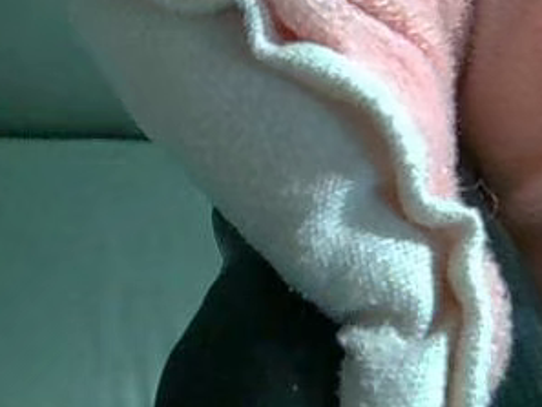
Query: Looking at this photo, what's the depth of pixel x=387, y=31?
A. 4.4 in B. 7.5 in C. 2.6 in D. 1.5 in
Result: C.
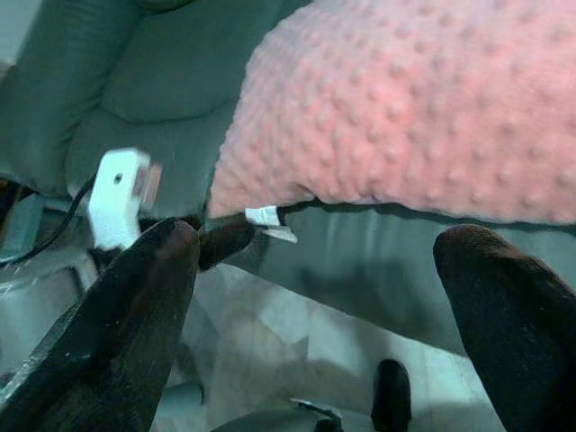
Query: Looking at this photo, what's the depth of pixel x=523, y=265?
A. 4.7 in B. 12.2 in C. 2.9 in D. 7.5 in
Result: C.
